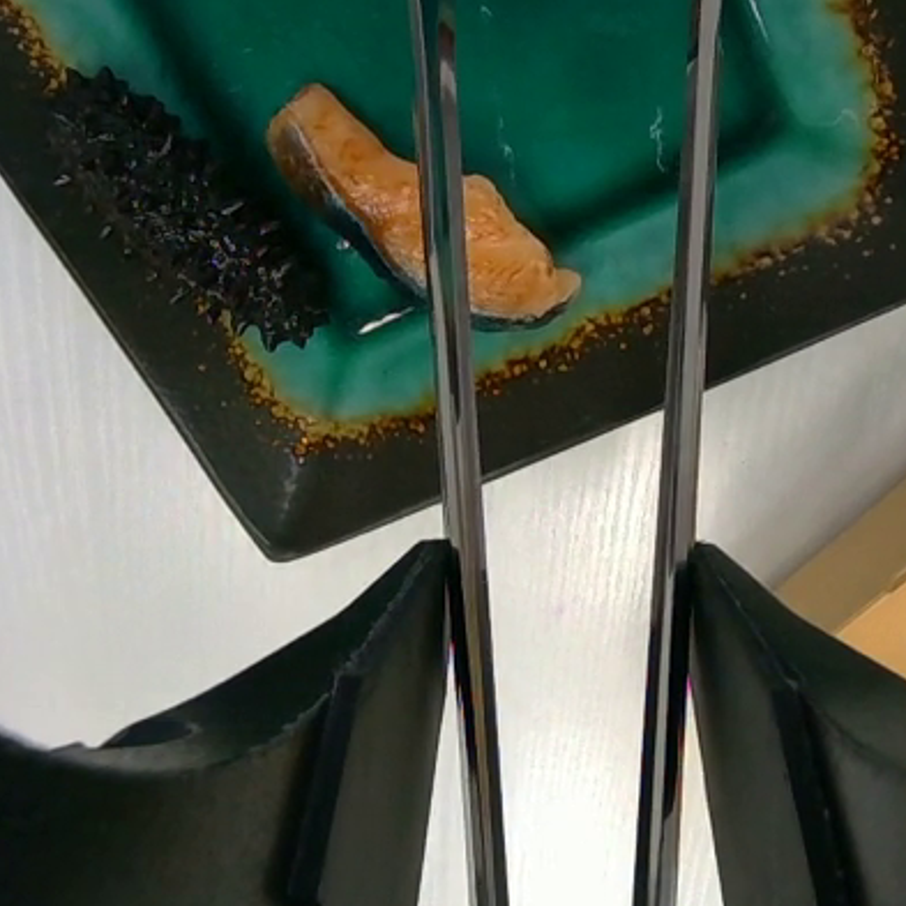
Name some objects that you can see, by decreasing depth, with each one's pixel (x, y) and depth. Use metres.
salmon piece: [319, 146], 0.203 m
black seaweed clump: [160, 190], 0.195 m

